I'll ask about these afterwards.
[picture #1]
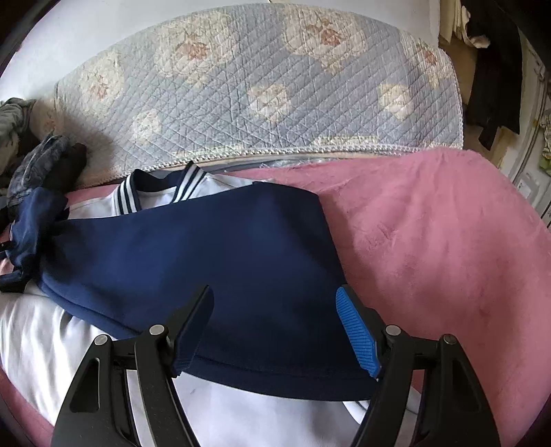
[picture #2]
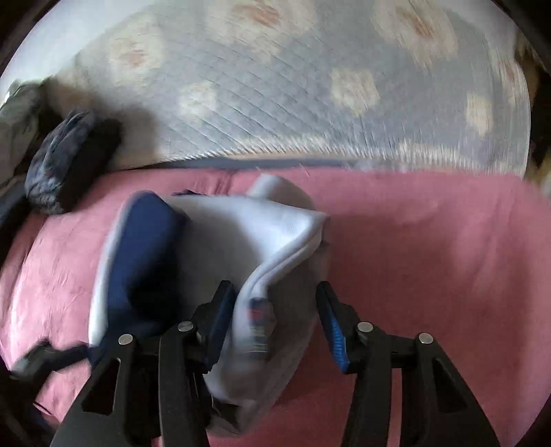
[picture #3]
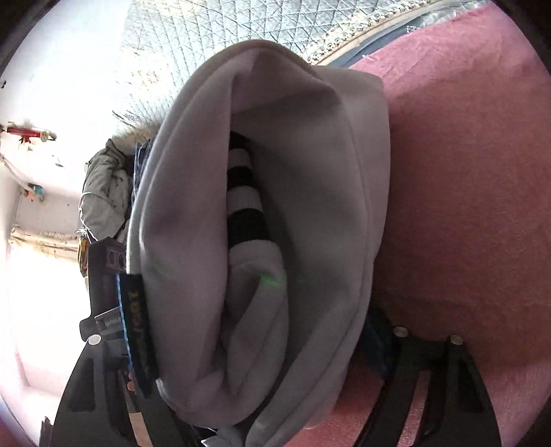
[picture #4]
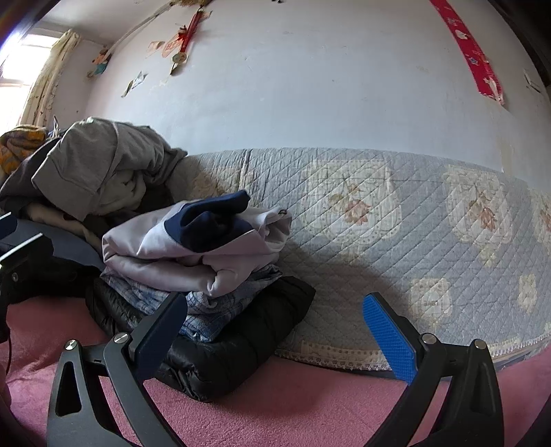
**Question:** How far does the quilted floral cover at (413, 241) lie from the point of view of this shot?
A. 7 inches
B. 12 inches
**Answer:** B.

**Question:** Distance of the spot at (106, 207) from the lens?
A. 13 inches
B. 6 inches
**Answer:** A.

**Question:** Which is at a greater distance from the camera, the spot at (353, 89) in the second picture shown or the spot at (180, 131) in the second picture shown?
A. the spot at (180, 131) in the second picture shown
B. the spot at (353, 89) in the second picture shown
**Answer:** A.

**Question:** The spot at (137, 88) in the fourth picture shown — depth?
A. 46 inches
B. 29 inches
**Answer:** B.

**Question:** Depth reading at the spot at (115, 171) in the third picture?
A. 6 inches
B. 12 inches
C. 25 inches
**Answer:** C.

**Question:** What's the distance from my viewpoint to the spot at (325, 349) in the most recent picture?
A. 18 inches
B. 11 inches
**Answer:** B.

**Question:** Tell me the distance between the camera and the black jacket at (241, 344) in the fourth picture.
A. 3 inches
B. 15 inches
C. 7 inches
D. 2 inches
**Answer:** C.

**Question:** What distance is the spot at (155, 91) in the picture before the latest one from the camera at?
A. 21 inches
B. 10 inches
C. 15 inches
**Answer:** C.

